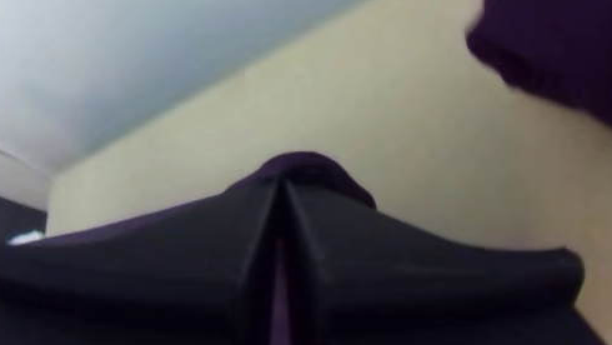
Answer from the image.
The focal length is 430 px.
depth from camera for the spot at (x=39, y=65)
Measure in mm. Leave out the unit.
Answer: 673
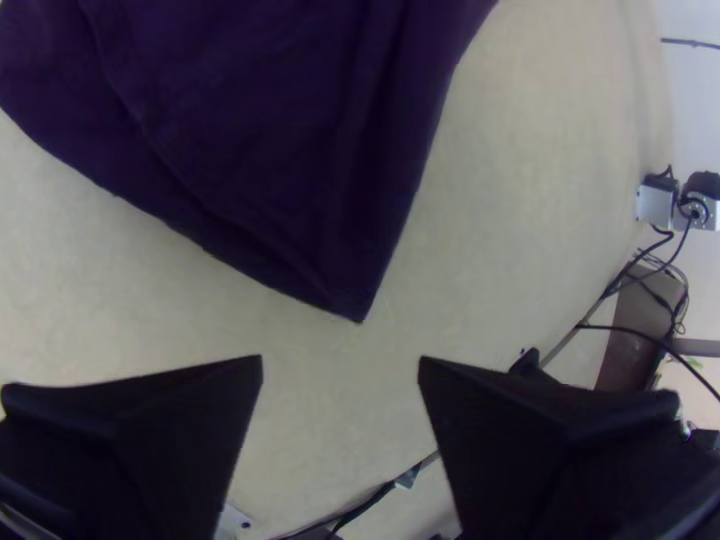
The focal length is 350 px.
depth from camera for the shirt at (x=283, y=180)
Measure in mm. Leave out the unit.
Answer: 154
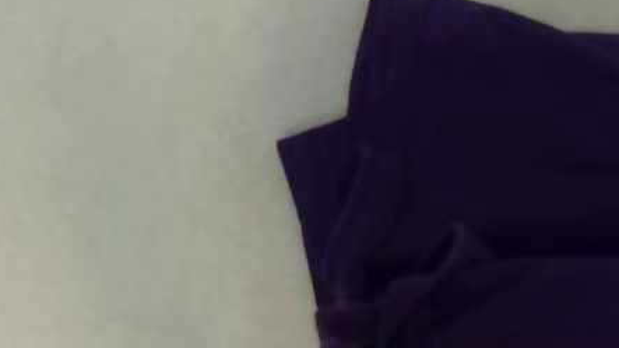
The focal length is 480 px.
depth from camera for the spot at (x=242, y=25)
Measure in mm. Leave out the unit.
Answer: 204
